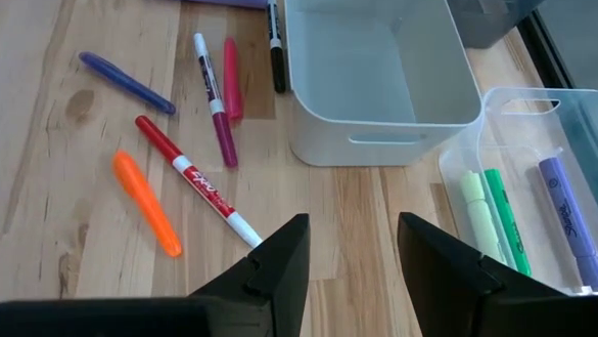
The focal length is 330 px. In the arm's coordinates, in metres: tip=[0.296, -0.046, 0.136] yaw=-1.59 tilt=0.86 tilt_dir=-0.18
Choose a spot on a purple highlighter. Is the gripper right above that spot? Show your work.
Purple highlighter: pixel (593, 275)
Spot straight below the gripper: (305, 289)
Gap right in the picture ≈ 0.241 m
Gap up in the picture ≈ 0.017 m
Picture right, in the arm's axes = (cos(yaw), sin(yaw)) = (cos(-1.59), sin(-1.59)) = (-0.019, -1.000)
Picture up, in the arm's axes = (-sin(yaw), cos(yaw)) = (1.000, -0.019)
Move = gap right × picture right + gap up × picture up = 0.241 × (-0.019, -1.000) + 0.017 × (1.000, -0.019) = (0.012, -0.241) m
New position = tip + move = (0.296, -0.046) + (0.012, -0.241) = (0.308, -0.287) m
Distance to move = √(0.012² + (-0.241)²) = 0.241 m
Lined up (within 0.02 m)? 0.241 ≥ 0.02, so no
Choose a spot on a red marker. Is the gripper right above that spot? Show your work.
Red marker: pixel (184, 167)
Spot straight below the gripper: (305, 289)
Gap right in the picture ≈ -0.095 m
Gap up in the picture ≈ 0.081 m
Picture right, in the arm's axes = (cos(yaw), sin(yaw)) = (cos(-1.59), sin(-1.59)) = (-0.019, -1.000)
Picture up, in the arm's axes = (-sin(yaw), cos(yaw)) = (1.000, -0.019)
Move = gap right × picture right + gap up × picture up = -0.095 × (-0.019, -1.000) + 0.081 × (1.000, -0.019) = (0.083, 0.093) m
New position = tip + move = (0.296, -0.046) + (0.083, 0.093) = (0.379, 0.047) m
Distance to move = √(0.083² + 0.093²) = 0.125 m
Lined up (within 0.02 m)? 0.125 ≥ 0.02, so no
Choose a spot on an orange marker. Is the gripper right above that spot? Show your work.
Orange marker: pixel (130, 175)
Spot straight below the gripper: (305, 289)
Gap right in the picture ≈ -0.129 m
Gap up in the picture ≈ 0.071 m
Picture right, in the arm's axes = (cos(yaw), sin(yaw)) = (cos(-1.59), sin(-1.59)) = (-0.019, -1.000)
Picture up, in the arm's axes = (-sin(yaw), cos(yaw)) = (1.000, -0.019)
Move = gap right × picture right + gap up × picture up = -0.129 × (-0.019, -1.000) + 0.071 × (1.000, -0.019) = (0.073, 0.128) m
New position = tip + move = (0.296, -0.046) + (0.073, 0.128) = (0.369, 0.082) m
Distance to move = √(0.073² + 0.128²) = 0.147 m
Lined up (within 0.02 m)? 0.147 ≥ 0.02, so no
